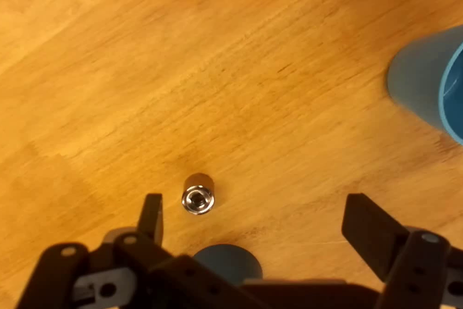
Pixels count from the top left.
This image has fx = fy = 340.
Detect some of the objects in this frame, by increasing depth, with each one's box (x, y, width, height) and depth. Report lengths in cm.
silver metal socket: [182, 173, 33, 42], 26.7 cm
dark blue round object: [194, 244, 68, 41], 29.5 cm

